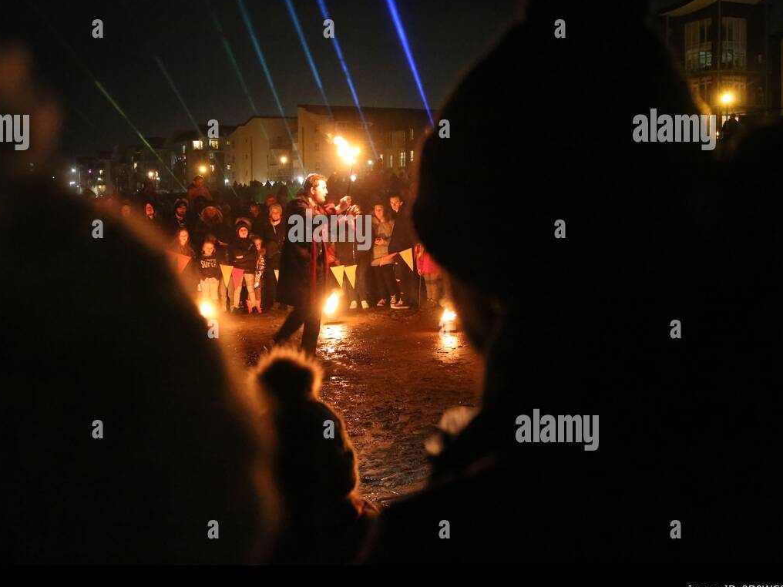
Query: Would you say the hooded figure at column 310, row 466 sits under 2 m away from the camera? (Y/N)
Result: N
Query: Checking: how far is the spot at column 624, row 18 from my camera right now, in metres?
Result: About 2.962 m.
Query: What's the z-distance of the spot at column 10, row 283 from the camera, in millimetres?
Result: Maybe 2751 mm.
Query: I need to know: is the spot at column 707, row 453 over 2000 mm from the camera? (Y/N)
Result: Y
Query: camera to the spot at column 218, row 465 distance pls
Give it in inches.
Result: It's about 115.6 in away.
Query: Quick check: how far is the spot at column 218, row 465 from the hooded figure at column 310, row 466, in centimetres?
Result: Roughly 58.6 cm in a straight line.
